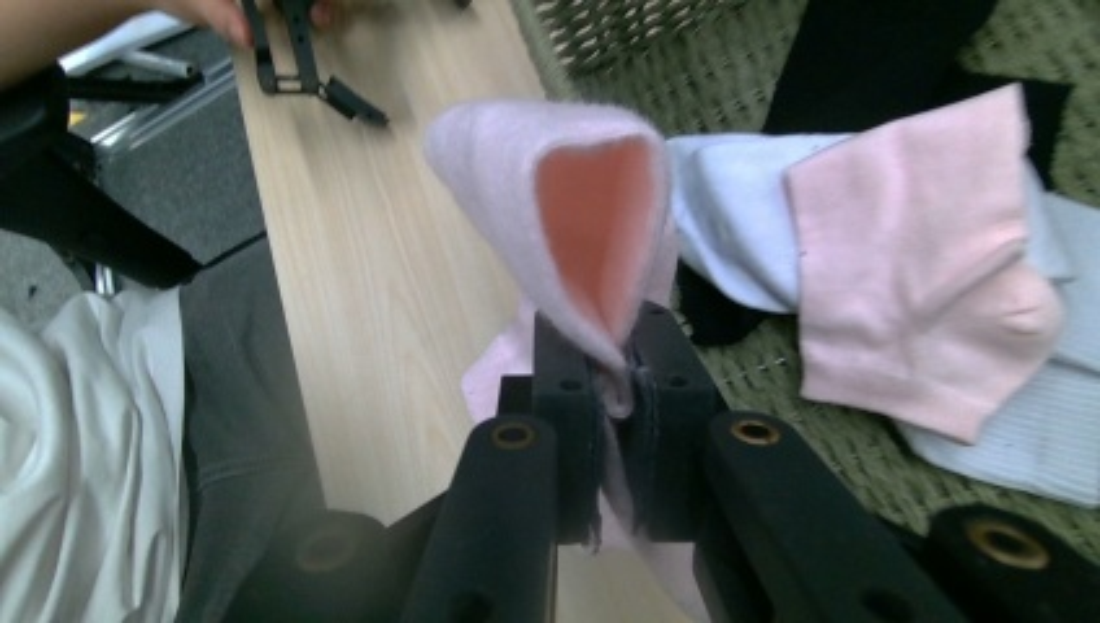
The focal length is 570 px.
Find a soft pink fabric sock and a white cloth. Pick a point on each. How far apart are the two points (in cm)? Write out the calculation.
Soft pink fabric sock: at (930, 315), depth ≈ 21.7 cm
White cloth: at (94, 536), depth ≈ 34.2 cm
Difference across the image ≈ 44.6 cm
Depth difference = 34.2 - 21.7 = 12.5 cm
Total distance = sqrt(difference across the image^2 + depth difference^2) = sqrt(44.6^2 + 12.5^2) = 46.3 cm
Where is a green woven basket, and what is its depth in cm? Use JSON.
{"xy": [681, 58], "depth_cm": 30.7}
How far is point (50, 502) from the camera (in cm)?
32.5
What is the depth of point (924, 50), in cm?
25.5
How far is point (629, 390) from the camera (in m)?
0.088
